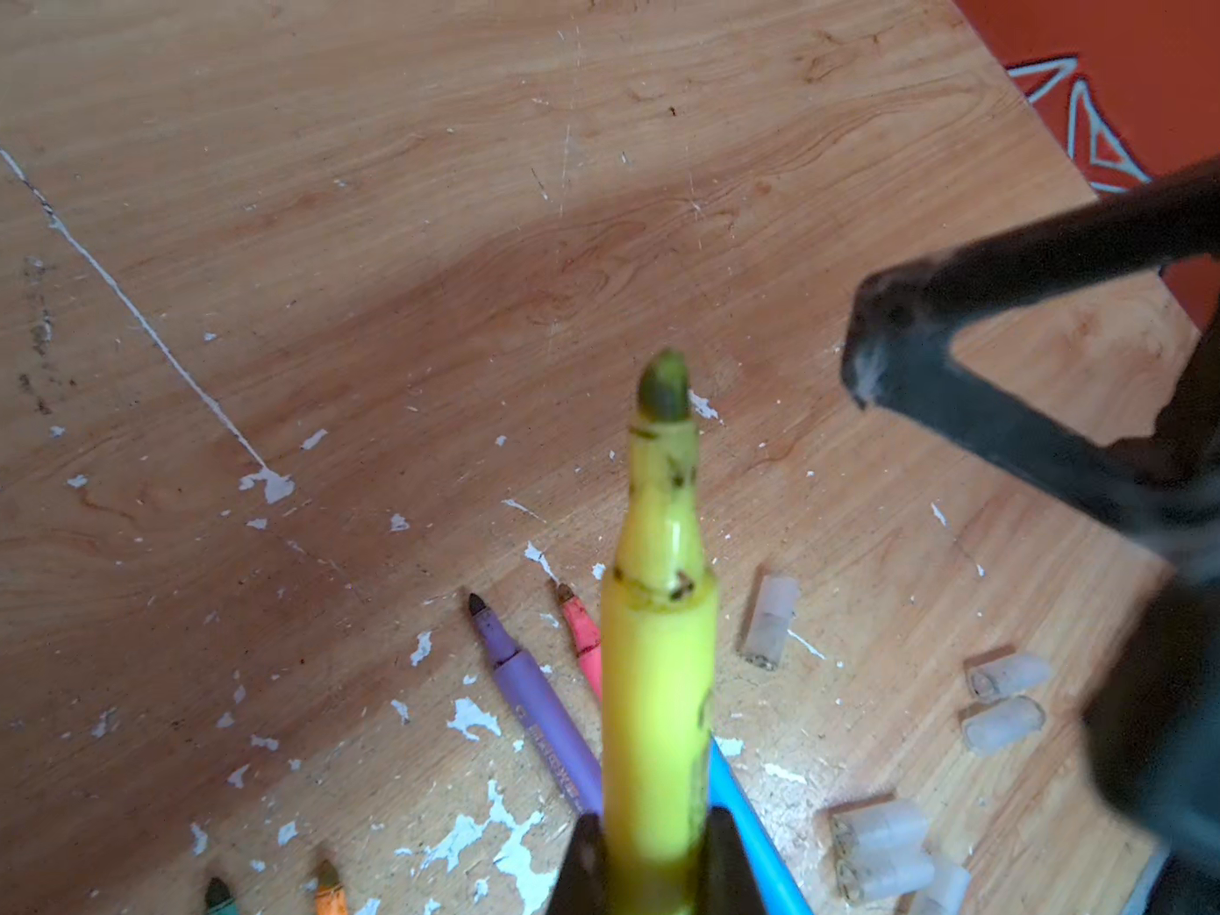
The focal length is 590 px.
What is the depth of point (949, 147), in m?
0.39
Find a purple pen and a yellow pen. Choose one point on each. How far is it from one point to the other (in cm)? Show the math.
Purple pen: pixel (520, 677), depth ≈ 21.0 cm
Yellow pen: pixel (660, 589), depth ≈ 6.8 cm
Offset in the image plane ≈ 6.6 cm
Depth offset = 21.0 - 6.8 = 14.2 cm
Distance = sqrt(offset in the image plane^2 + depth offset^2) = sqrt(6.6^2 + 14.2^2) = 15.7 cm
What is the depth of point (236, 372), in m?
0.22
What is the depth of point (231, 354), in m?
0.22
